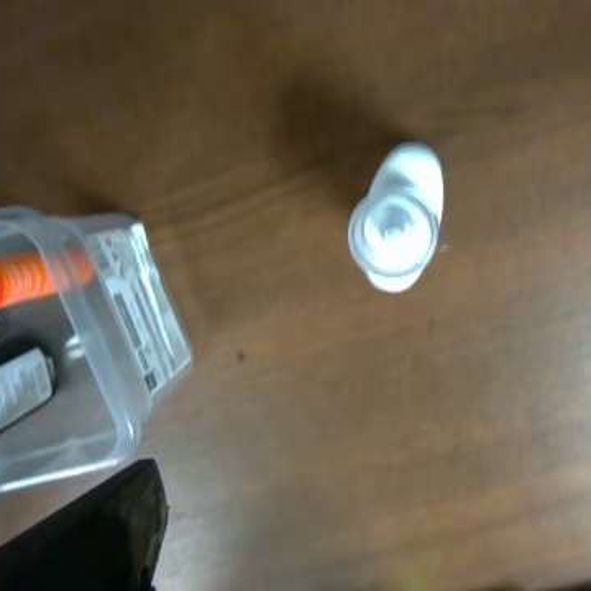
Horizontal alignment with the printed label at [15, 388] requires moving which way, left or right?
Left

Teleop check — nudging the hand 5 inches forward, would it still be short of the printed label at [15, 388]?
Yep

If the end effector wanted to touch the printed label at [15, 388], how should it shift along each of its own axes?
Left 8.7 inches, down 4.7 inches and forward 7.9 inches

